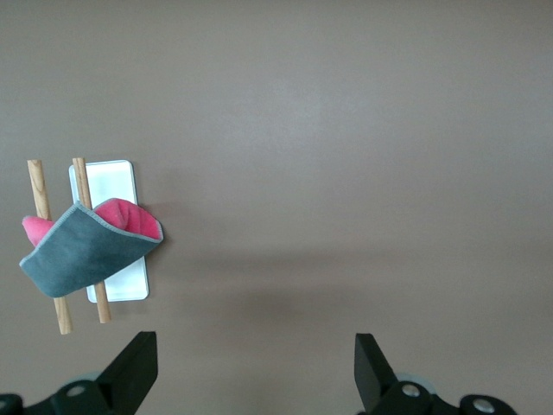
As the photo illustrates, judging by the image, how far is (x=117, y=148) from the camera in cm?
55.8

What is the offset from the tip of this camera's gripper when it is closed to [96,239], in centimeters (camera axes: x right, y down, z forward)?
(-22.6, -2.5, 26.7)

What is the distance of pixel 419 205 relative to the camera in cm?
55.2

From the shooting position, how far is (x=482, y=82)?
0.527 m

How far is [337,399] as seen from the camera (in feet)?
1.949

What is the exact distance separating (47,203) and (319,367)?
1.631 ft

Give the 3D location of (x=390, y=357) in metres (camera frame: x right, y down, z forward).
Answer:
(0.194, 0.256, 0.582)

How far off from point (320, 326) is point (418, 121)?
0.380 meters

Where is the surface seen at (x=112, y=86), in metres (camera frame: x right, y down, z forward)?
(-0.274, -0.206, 0.548)

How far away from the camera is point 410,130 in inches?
21.21

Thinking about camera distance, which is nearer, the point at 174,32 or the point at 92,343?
the point at 174,32

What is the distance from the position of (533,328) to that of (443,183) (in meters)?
0.296

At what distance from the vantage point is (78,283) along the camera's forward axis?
0.455 metres

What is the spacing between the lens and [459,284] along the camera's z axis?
564mm

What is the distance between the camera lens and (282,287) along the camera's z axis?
57.5 centimetres

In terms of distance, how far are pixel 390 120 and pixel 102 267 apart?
487 millimetres

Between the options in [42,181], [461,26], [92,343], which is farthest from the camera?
[92,343]

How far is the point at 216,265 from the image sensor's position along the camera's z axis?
22.63 inches

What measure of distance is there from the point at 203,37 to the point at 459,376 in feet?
2.358

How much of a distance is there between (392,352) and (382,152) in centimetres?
34.5

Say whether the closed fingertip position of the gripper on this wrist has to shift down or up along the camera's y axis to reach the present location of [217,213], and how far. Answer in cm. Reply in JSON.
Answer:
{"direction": "up", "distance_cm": 5.9}

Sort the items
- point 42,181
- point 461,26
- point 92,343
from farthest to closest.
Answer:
point 92,343 > point 461,26 > point 42,181

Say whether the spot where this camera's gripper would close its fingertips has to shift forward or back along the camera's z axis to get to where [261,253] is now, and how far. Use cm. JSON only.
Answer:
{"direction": "forward", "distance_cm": 40.6}

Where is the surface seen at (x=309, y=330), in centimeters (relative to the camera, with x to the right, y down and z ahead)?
(5.3, 20.8, 58.2)

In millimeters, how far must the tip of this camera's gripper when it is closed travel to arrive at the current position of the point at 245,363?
479

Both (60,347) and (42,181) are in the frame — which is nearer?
(42,181)

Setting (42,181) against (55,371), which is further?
(55,371)
